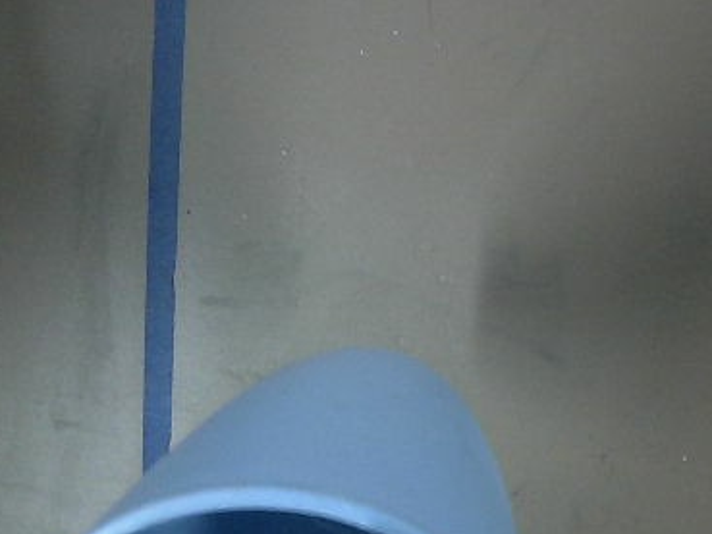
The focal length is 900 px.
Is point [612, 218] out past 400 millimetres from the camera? no
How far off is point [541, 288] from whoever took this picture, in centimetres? Close to 27.9 centimetres.
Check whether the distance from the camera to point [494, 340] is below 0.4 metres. yes
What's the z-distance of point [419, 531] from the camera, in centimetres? About 11.7 centimetres from the camera.
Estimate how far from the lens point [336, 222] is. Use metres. Roughly 0.290 metres.
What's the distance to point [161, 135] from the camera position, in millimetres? Estimated at 297 millimetres.
